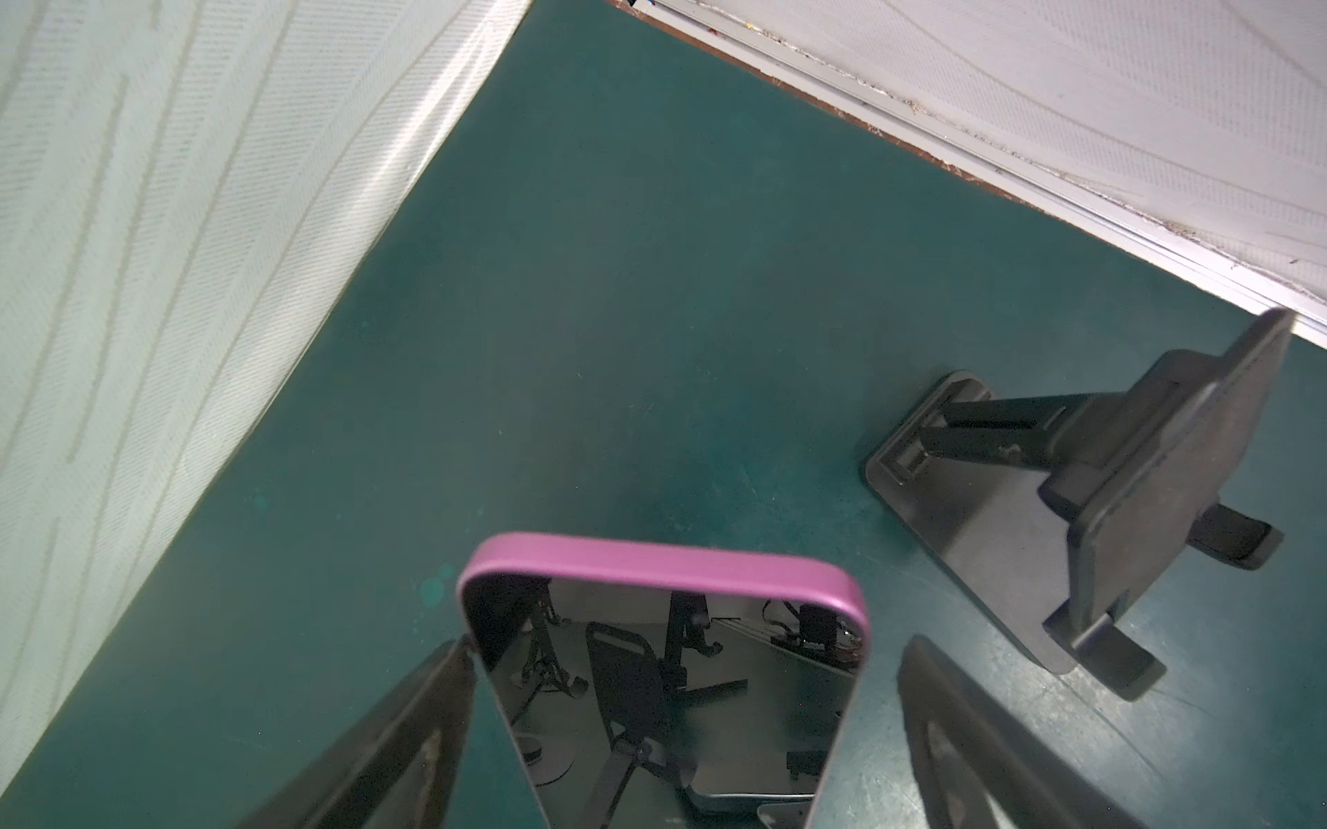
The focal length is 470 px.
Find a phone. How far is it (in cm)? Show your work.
Position in the image: (674, 663)
Endpoints: (488, 676), (848, 706)
Size in the image = sqrt((848 - 488)^2 + (706 - 676)^2) = 361 px
Physical size: about 6.8 cm
Distance from the camera = focal length * physical size / size in the image = 470 * 6.8 / 361 = 8.9 cm
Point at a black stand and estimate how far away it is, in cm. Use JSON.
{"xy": [1140, 453], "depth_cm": 10.0}
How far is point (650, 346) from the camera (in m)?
0.243
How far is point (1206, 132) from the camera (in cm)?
22.3
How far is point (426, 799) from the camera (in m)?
0.076
